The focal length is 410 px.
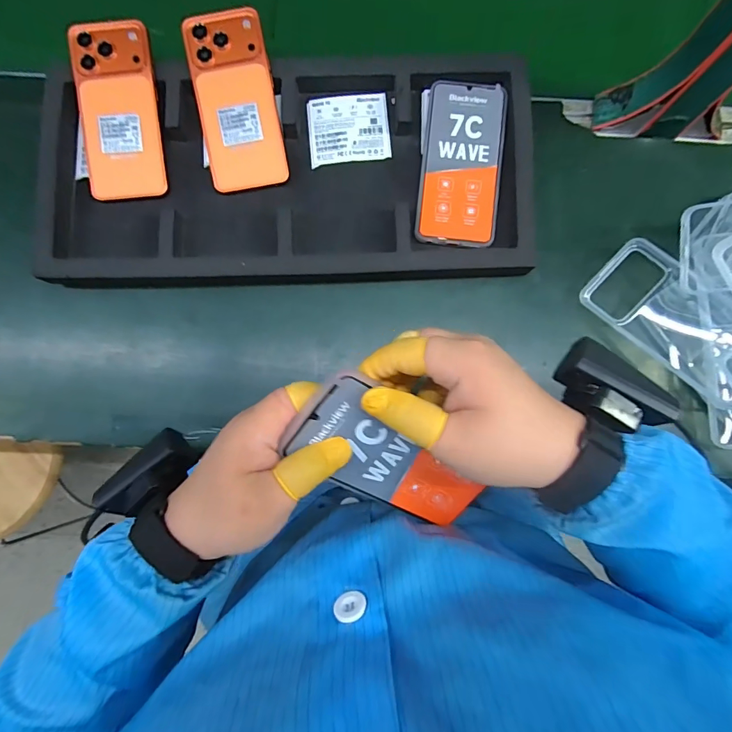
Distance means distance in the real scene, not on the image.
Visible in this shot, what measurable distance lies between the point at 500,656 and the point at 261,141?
459mm

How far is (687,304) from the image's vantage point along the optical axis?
41.8 cm

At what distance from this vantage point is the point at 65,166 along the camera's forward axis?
41.7 cm

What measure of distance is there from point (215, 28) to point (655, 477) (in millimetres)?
524

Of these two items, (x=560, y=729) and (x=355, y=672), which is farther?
(x=355, y=672)

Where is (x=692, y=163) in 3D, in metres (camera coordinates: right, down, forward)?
(0.350, -0.218, 0.442)

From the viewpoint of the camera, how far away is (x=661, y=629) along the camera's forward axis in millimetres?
212

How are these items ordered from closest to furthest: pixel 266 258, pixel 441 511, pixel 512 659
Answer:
1. pixel 512 659
2. pixel 441 511
3. pixel 266 258

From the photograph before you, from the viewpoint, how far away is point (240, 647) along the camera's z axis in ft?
0.779

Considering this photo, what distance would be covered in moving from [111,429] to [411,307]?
0.328 m

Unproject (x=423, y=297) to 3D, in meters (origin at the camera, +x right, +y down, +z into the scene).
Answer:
(0.060, -0.072, 0.430)

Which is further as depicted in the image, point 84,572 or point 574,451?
point 84,572

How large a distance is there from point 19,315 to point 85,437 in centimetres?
13.8

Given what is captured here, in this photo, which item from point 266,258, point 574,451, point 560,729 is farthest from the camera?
point 266,258

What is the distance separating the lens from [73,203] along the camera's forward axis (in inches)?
16.60

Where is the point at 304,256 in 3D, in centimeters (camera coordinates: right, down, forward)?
(-6.0, -10.7, 40.4)

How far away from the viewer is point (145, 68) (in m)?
0.406

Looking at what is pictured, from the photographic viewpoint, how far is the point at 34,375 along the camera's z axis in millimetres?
421

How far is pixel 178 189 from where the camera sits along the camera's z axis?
422 millimetres

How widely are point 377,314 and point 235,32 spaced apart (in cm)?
30.5

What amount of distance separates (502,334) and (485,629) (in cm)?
28.3

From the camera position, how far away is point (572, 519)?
245 mm

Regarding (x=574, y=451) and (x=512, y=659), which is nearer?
(x=512, y=659)
